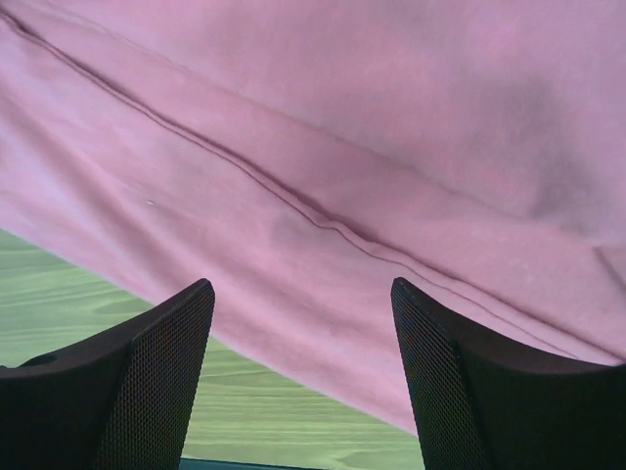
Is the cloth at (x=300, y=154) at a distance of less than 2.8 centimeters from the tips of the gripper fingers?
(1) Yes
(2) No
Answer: 2
